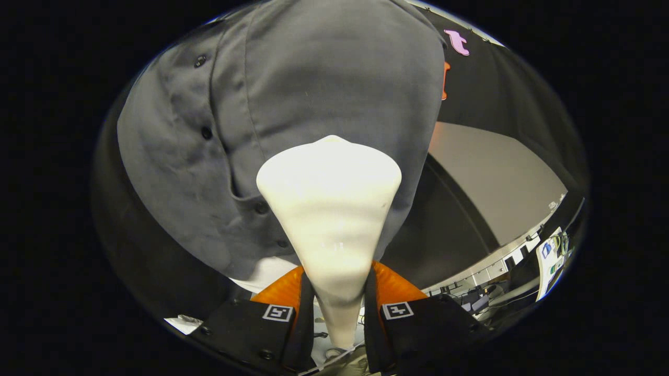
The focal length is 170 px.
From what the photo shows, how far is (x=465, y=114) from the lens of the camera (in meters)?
0.73

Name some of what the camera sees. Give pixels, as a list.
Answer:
- white garment steamer [329,209]
- pale grey floor [491,177]
- black cloth wall [502,83]
- white under-layer [264,271]
- grey button-front shirt [292,94]

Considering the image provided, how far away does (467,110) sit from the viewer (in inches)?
27.75

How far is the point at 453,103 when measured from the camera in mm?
688

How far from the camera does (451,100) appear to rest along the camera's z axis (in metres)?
0.68
